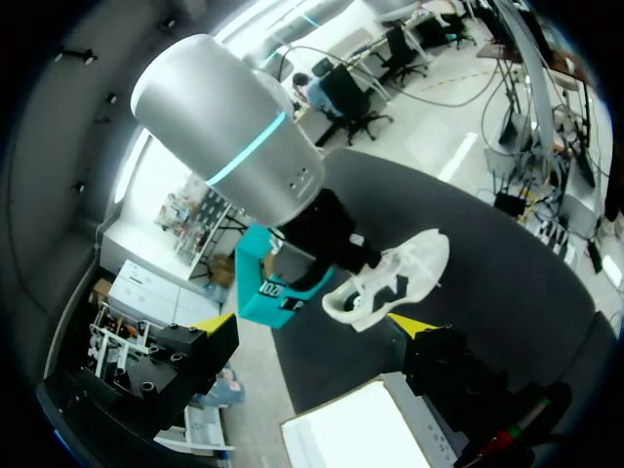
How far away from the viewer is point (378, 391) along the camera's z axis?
9.64 inches

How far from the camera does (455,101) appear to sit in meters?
1.399

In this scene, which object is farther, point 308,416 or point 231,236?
point 231,236

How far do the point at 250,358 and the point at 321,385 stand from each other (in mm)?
1957

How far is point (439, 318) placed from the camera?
12.55 inches

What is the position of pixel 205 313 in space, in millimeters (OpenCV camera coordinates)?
(-1739, 1185, 2840)

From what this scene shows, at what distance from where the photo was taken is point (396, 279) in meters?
0.355

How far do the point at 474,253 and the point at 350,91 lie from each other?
7.196 ft

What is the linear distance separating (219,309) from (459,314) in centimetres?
357.6

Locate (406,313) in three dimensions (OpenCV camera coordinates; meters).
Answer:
(0.192, 0.152, 0.376)

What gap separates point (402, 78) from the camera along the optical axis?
2.260 metres

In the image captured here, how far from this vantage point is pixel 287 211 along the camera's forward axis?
174mm

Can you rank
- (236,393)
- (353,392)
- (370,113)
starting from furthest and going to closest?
(370,113) > (236,393) > (353,392)

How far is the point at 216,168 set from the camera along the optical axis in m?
0.136

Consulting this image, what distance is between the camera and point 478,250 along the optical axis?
0.312 meters

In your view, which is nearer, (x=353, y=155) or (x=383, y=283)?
(x=383, y=283)

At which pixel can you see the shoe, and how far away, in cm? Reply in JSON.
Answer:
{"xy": [390, 283], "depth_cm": 35.7}

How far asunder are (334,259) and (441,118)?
215.4cm
